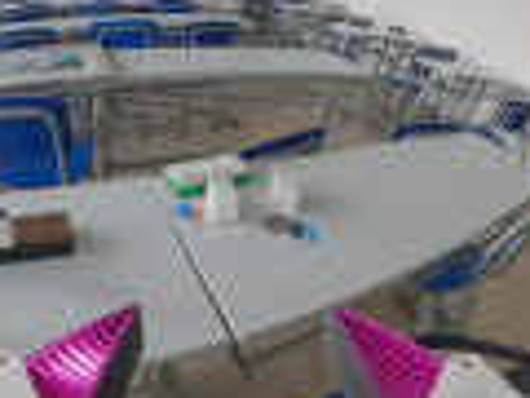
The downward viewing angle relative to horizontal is 34 deg.
